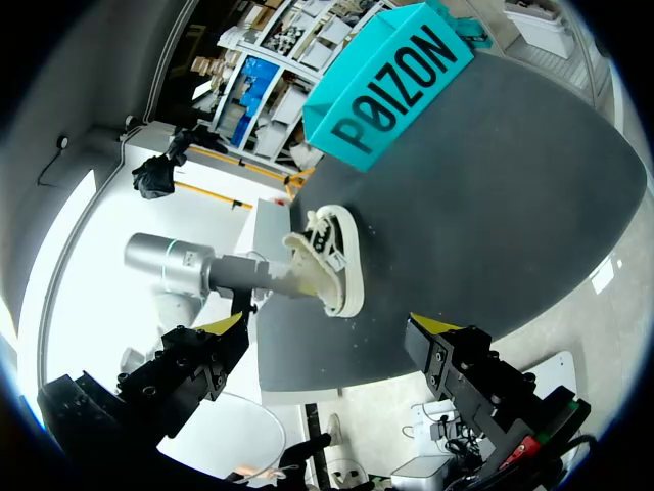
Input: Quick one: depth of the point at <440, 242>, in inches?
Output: Approximately 10.9 in
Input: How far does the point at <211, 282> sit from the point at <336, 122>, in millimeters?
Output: Approximately 373 mm
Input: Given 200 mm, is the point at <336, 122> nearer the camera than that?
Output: No
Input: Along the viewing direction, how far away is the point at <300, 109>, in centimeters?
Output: Approximately 196.9 cm
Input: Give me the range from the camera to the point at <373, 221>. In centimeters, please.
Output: Approximately 41.4 cm
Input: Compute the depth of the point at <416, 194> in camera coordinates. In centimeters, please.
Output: Approximately 33.7 cm
